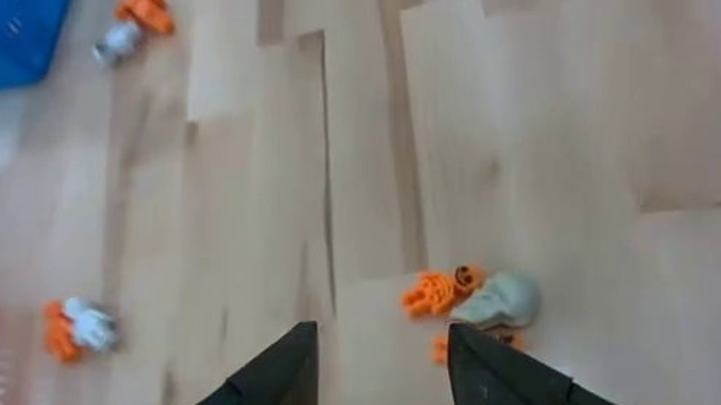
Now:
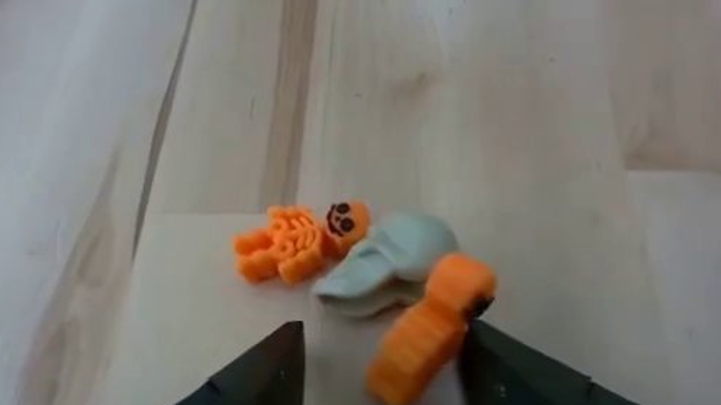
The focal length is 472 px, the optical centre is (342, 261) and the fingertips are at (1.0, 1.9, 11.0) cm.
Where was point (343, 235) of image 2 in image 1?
[466, 285]
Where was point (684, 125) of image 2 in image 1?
[676, 178]
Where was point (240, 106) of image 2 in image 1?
[378, 203]
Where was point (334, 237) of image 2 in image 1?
[461, 287]
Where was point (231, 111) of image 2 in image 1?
[373, 207]
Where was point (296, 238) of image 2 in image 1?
[439, 291]
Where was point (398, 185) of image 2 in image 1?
[491, 244]
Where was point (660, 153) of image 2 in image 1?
[663, 197]
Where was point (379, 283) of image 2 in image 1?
[492, 315]
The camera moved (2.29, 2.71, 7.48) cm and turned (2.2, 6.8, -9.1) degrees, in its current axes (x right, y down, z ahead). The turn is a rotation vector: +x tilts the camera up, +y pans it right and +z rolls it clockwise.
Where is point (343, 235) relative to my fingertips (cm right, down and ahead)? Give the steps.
Match in image 1: (466, 285)
Lens distortion: small
Corrected for the turn = (466, 285) rotated by (-2.2, -6.8, 9.1) degrees = (402, 317)
Disparity in y = 317 - 235 = 82 px
Pixels from centre = 317 - 261 = 56 px
Depth = (focal length · move down - pixels from centre · move ahead) / disparity = (472 · 2.71 - 56 · 7.48) / 82 = (1279.12 - 418.88) / 82 = 860.24 / 82 = 10.5 cm
Right of the camera = (x - centre x) · depth / focal length = (343 - 342) · 10.5 / 472 = 0.0 cm
Down from the camera = (y - centre y) · depth / focal length = (235 - 261) · 10.5 / 472 = -0.6 cm
Offset = (right, down, depth) - fingertips = (0.0, -0.6, 10.5) - (1.0, 1.9, 11.0) = (-1.0, -2.5, -0.5) cm
Would the fingertips close on that exact spot? no
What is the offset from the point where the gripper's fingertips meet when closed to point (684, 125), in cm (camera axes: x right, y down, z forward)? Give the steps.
Match in image 1: (676, 178)
Lens distortion: small
Corrected for the turn = (676, 178) rotated by (-2.2, -6.8, 9.1) degrees = (604, 247)
Disparity in y = 247 - 125 = 122 px
Pixels from centre = 247 - 261 = -14 px
Depth = (focal length · move down - pixels from centre · move ahead) / disparity = (472 · 2.71 - (-14) · 7.48) / 122 = (1279.12 - (-104.72)) / 122 = 1383.84 / 122 = 11.3 cm
Right of the camera = (x - centre x) · depth / focal length = (684 - 342) · 11.3 / 472 = 8.2 cm
Down from the camera = (y - centre y) · depth / focal length = (125 - 261) · 11.3 / 472 = -3.3 cm
Offset = (right, down, depth) - fingertips = (8.2, -3.3, 11.3) - (1.0, 1.9, 11.0) = (7.2, -5.2, 0.3) cm
Would the fingertips close on that exact spot? no
